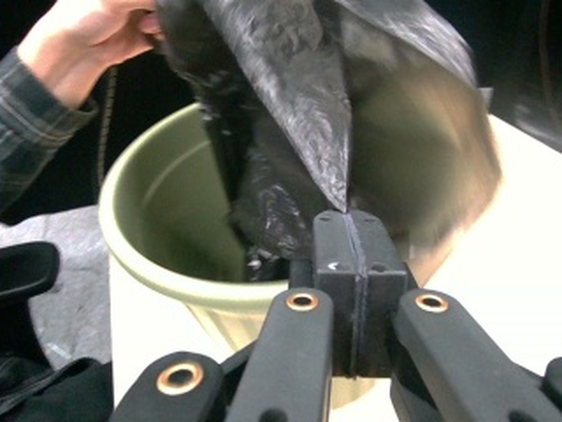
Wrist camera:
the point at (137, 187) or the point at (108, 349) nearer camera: the point at (137, 187)
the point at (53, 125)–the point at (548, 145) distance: 70.0 in
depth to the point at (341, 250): 3.4 in
